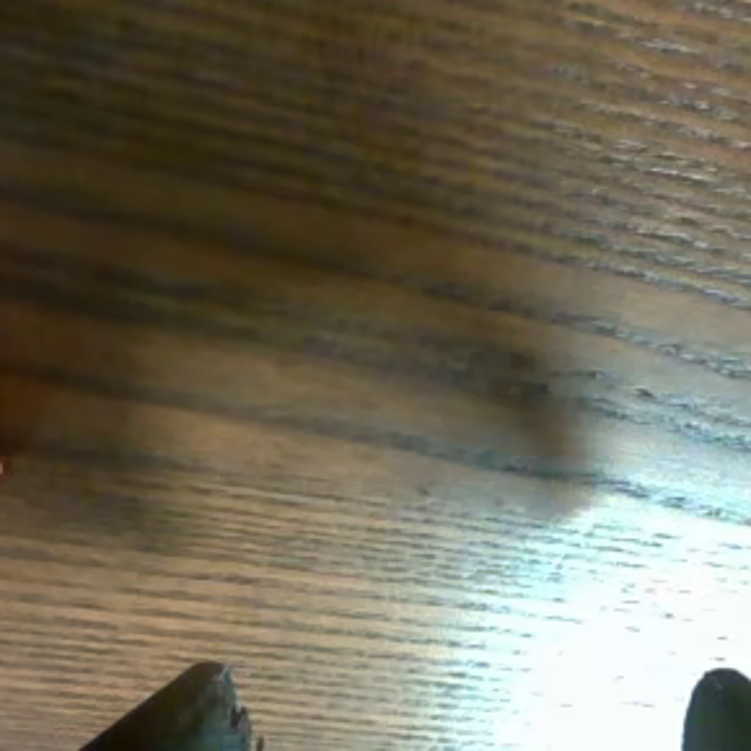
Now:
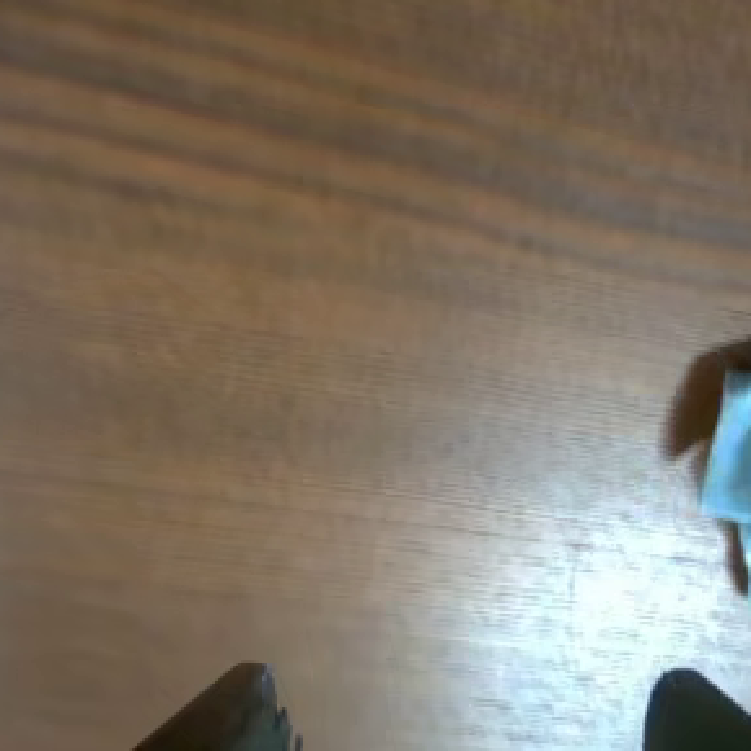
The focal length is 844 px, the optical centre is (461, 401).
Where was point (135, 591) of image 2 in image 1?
out of view
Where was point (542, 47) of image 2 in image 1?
[727, 210]
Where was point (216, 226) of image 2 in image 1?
[200, 495]
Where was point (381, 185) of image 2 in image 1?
[463, 426]
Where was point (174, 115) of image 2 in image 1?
[130, 332]
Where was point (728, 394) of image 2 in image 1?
out of view
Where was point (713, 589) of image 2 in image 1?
out of view
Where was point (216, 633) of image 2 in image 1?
out of view
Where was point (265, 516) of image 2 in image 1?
out of view
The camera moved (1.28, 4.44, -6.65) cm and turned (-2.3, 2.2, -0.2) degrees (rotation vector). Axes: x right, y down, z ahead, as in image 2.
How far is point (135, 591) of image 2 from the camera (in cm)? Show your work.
Match in image 1: out of view, so can't triangulate
Estimated depth ≈ 20.4 cm
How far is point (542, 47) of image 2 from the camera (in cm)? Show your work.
Match in image 1: (727, 210)
Lens distortion: small
Without the rotation = (727, 210) rotated by (2.3, -2.2, 0.2) degrees = (695, 177)
Shift in x = 695 - 542 = 153 px
Pixels from centre = 695 - 461 = 234 px
Depth = (focal length × move right - pixels from centre × move ahead) / shift = (844 × 1.28 - 234 × (-6.65)) / 153 = (1080.32 - (-1556.1)) / 153 = 2636.42 / 153 = 17.2 cm
